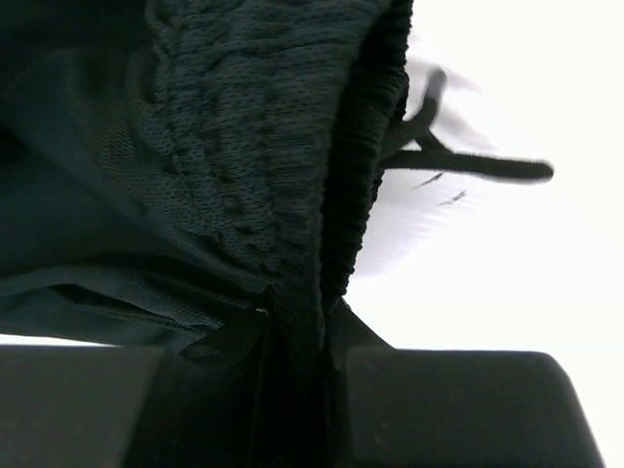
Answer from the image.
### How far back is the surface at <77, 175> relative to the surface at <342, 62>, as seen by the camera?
~3.4 inches.

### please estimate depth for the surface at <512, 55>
~6.3 inches.

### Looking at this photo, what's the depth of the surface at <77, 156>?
~6.9 inches.

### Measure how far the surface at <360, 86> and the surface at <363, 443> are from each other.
~4.1 inches.

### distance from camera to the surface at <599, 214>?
~6.7 inches.

